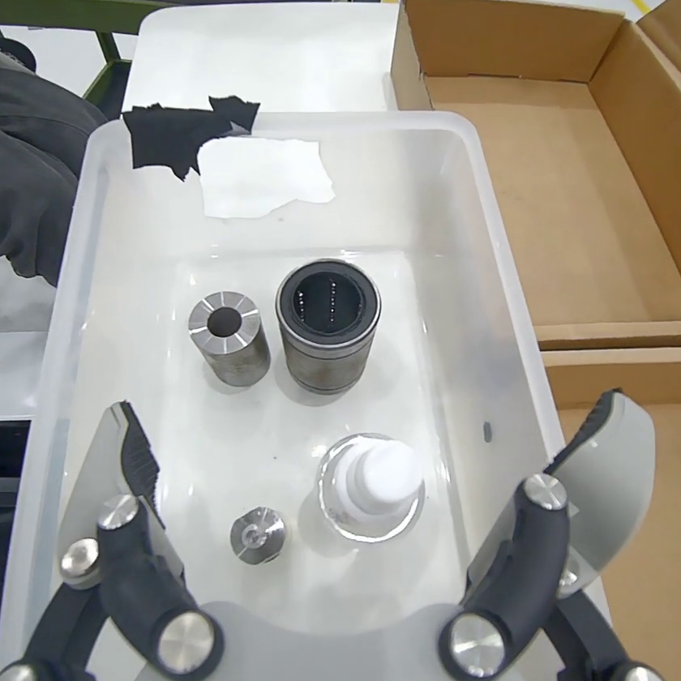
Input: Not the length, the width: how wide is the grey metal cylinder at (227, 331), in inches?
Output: 1.3 inches
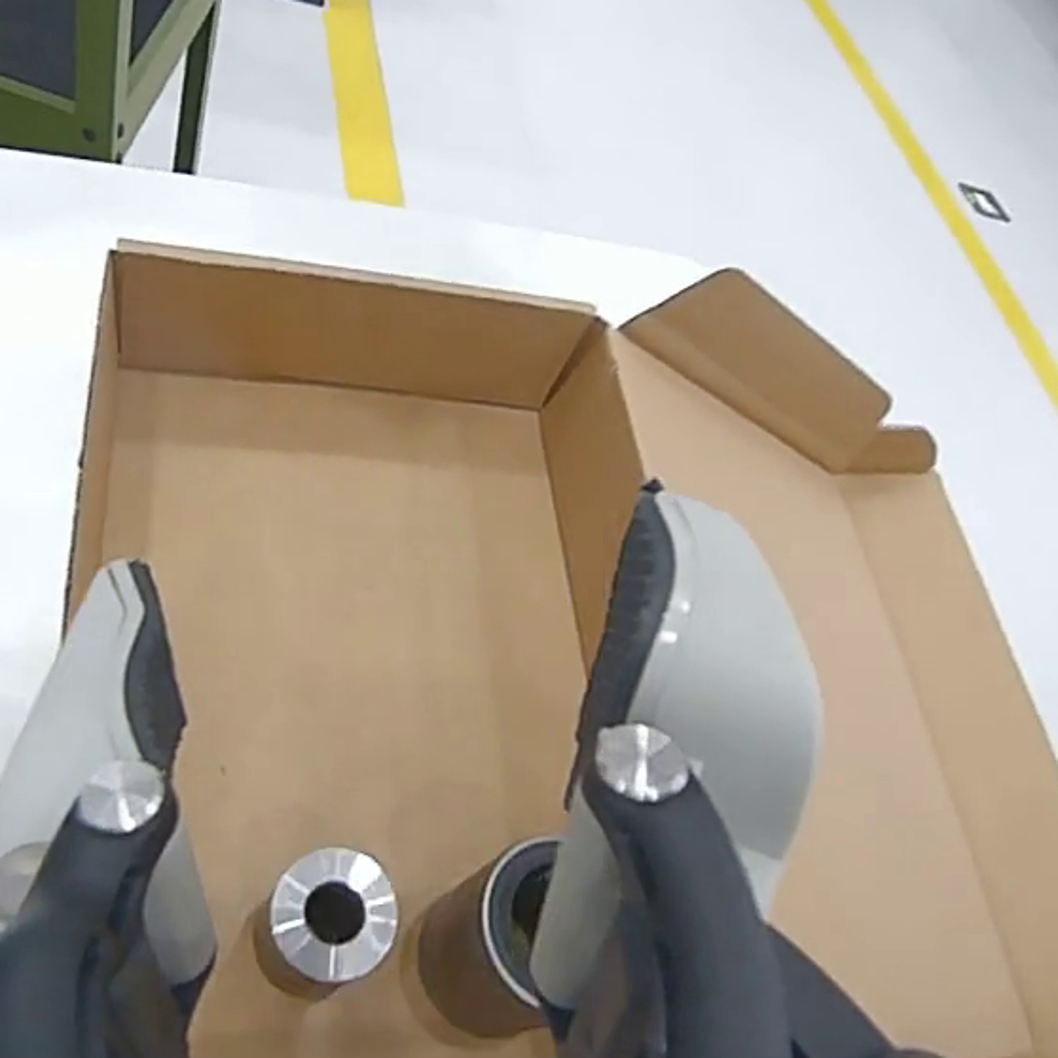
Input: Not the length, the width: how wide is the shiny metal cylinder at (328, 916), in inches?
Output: 1.5 inches
